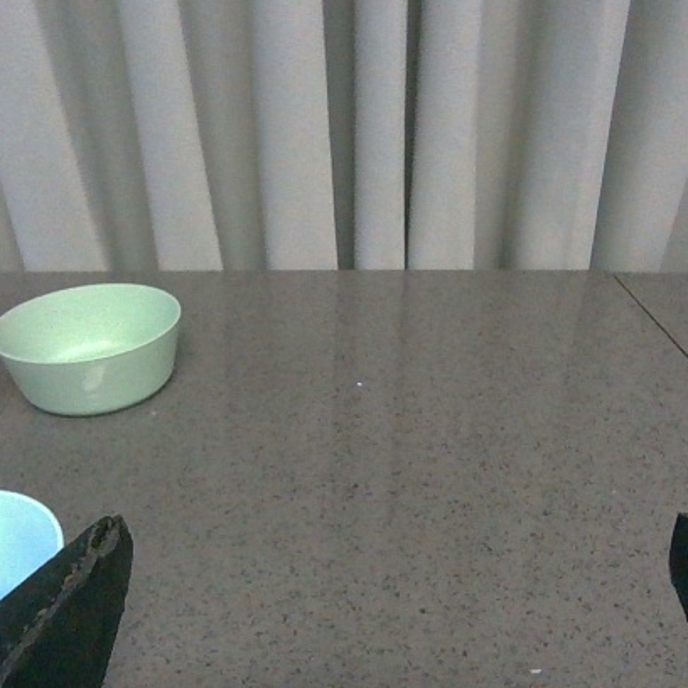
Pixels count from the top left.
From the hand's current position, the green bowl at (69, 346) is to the left.
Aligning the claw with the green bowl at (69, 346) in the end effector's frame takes 19.3 cm to the left and 15.0 cm down.
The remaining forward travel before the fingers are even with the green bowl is 34.9 cm.
